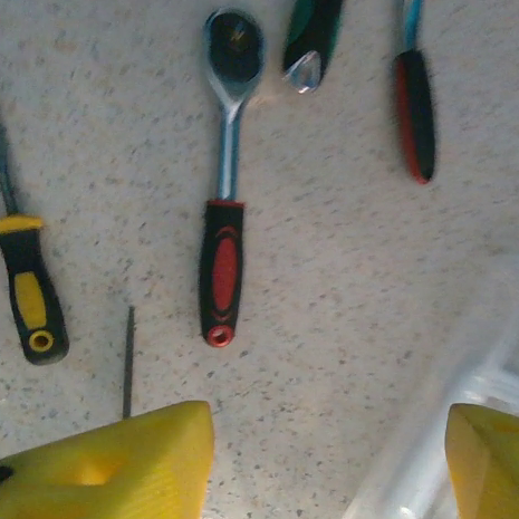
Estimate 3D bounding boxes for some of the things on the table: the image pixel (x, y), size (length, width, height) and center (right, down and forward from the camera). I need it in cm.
1. red black ratchet wrench: [233, 42]; [14.7, 2.4, 1.8]; [-1.4, -3.5, 20.1] cm

